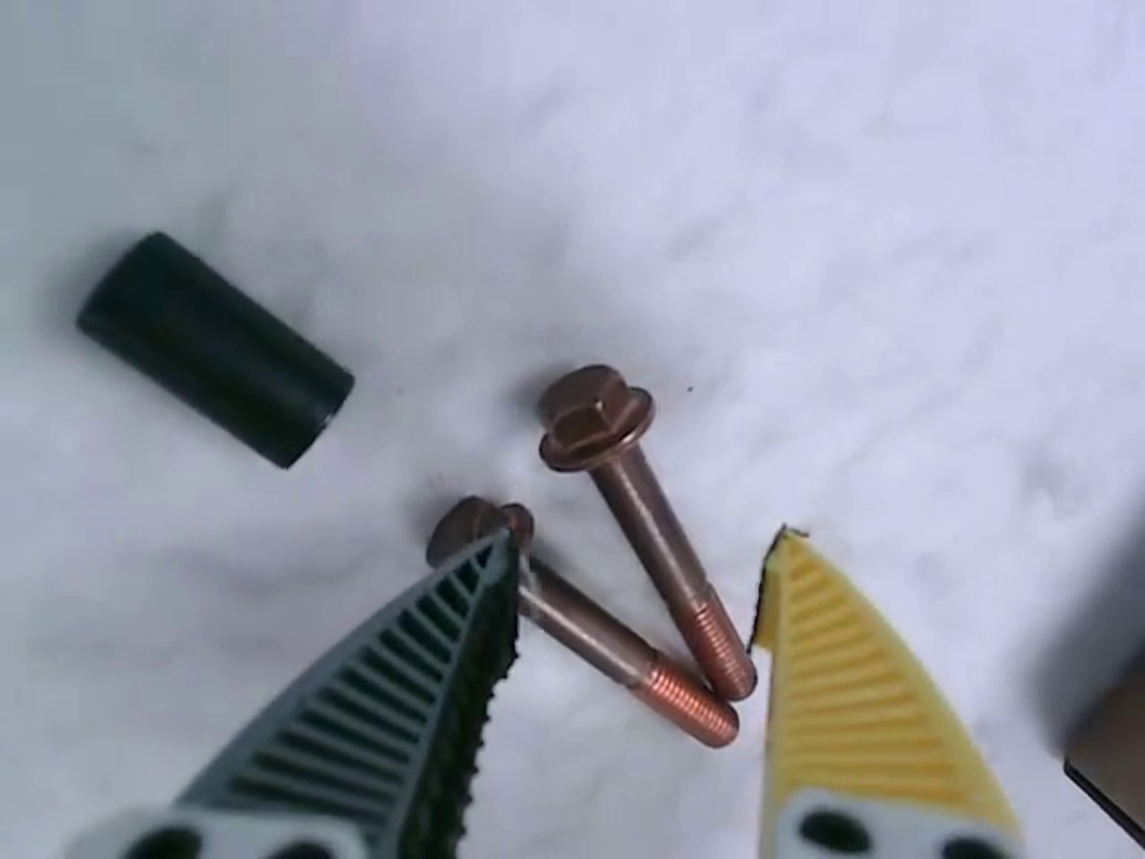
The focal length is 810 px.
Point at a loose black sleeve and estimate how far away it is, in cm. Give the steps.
Position in the image: (217, 349)
Edge pixels: (181, 399), (250, 300)
Size in pixels = √((250 - 181)² + (399 - 300)²) = 121 px
Actual size ≈ 1.7 cm
Distance from the camera = focal length · actual size / size in pixels = 810 · 1.7 / 121 = 11.4 cm
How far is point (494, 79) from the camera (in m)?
0.12
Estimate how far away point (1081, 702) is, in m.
0.17
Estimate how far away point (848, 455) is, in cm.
14.5
